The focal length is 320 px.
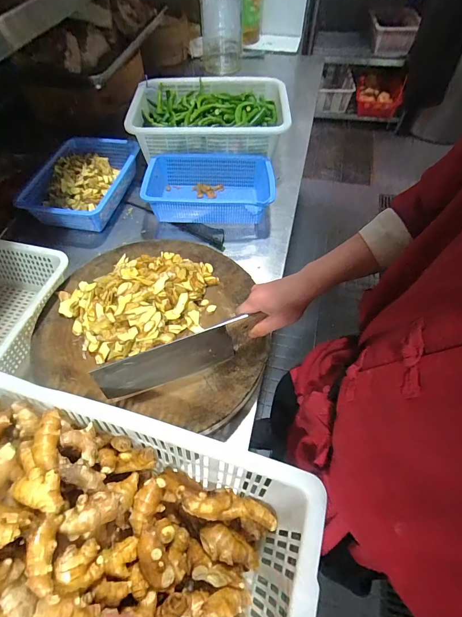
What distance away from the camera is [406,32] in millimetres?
2184

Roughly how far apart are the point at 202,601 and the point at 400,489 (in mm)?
315

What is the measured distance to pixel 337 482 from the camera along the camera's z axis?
32.5 centimetres

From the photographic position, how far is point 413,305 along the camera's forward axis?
279 mm

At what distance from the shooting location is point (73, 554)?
1.085 feet

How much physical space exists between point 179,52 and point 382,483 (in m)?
1.74

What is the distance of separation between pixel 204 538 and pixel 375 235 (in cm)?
45.5

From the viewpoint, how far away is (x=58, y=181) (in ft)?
2.74

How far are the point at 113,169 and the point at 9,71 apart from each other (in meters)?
0.36

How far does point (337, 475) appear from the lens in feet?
1.07

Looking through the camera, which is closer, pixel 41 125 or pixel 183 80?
pixel 183 80

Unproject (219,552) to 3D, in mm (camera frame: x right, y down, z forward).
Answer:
(-15, 305, 385)

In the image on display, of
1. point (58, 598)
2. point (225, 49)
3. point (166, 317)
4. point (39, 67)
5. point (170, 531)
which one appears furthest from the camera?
point (225, 49)

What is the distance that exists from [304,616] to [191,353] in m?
0.33

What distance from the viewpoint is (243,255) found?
79.7cm

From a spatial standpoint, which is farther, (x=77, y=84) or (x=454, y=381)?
(x=77, y=84)

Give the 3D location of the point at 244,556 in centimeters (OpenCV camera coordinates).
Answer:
(1.7, 31.7, 39.5)

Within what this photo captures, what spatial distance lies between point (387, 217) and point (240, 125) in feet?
1.81

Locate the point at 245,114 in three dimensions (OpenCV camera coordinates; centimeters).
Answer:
(3.6, -50.5, 87.7)

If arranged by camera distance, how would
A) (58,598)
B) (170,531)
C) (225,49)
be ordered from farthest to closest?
(225,49)
(170,531)
(58,598)

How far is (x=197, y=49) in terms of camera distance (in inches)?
58.14

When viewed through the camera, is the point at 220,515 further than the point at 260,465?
Yes

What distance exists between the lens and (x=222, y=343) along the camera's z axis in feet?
1.66
